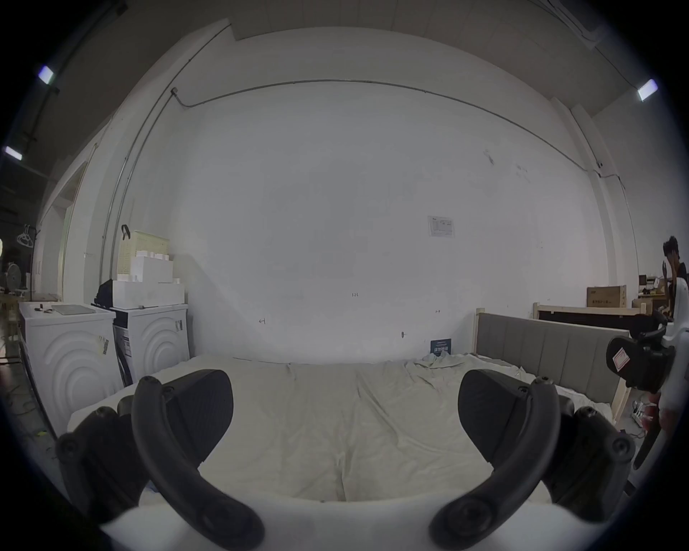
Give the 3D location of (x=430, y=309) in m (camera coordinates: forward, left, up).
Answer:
(1.375, -0.619, -0.241)

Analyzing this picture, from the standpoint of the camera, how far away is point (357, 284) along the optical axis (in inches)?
54.03

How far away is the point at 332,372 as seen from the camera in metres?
1.096

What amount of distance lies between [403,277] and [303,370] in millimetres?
895

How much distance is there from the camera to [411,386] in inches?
34.45

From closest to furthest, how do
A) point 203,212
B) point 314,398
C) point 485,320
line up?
point 314,398 < point 485,320 < point 203,212

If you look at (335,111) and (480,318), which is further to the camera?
(335,111)

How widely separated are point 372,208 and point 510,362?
1.370 metres

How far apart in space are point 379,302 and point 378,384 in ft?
1.891

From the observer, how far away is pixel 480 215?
4.760ft

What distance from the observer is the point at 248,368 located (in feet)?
3.433

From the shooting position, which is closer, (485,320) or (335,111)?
(485,320)

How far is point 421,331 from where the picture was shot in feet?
4.461

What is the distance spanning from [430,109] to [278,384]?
8.711 ft

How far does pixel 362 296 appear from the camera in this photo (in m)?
1.367

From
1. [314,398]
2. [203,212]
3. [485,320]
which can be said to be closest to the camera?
[314,398]

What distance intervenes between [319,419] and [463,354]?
1.137 meters

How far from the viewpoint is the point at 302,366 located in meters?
1.174

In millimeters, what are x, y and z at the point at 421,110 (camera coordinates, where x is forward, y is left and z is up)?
(1523, -776, 1677)

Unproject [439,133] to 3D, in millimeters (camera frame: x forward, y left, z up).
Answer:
(1503, -900, 1367)

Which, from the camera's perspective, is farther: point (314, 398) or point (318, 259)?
point (318, 259)

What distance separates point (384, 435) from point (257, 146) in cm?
207.1

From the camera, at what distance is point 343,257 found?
1384 mm
